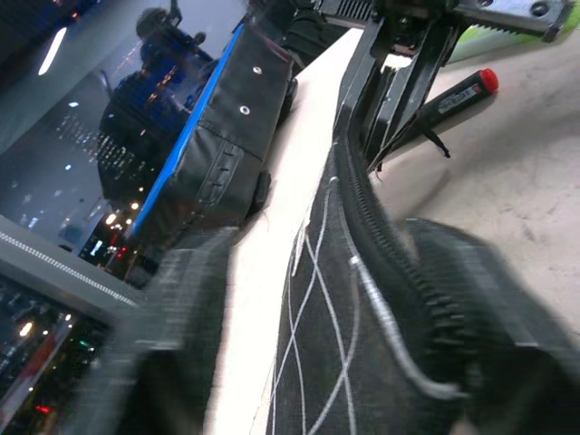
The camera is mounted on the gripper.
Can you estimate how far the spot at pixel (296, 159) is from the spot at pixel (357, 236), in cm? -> I get 38.3 cm.
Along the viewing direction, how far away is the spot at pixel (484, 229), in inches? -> 7.1 in or so.
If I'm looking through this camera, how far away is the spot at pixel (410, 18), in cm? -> About 17.0 cm from the camera.
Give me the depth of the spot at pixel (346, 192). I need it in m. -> The camera is 0.111 m from the spot at pixel (346, 192).
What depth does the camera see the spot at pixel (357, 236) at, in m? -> The camera is 0.094 m from the spot at pixel (357, 236).
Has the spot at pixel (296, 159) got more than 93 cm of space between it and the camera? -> no
